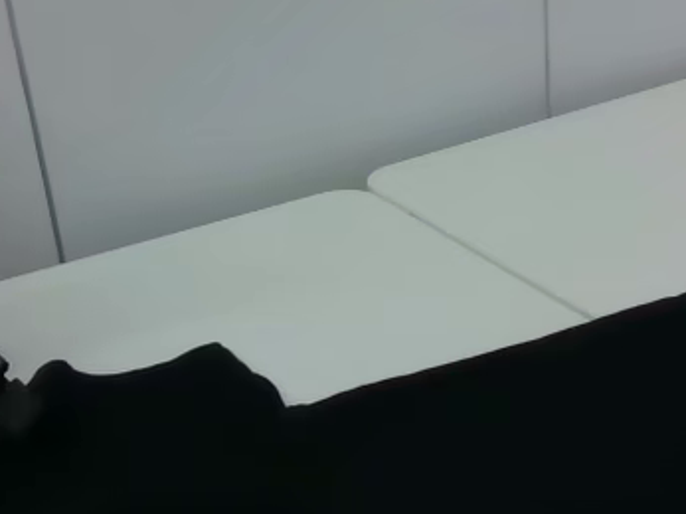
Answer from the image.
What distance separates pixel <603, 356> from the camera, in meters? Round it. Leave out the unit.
0.59

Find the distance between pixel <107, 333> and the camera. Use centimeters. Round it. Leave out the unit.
67

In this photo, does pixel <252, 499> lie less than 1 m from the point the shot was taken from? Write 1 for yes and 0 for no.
1

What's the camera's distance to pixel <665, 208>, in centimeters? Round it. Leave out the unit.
75

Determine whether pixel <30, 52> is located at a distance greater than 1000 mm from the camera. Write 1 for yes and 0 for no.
0

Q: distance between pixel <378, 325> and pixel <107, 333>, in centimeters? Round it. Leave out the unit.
15

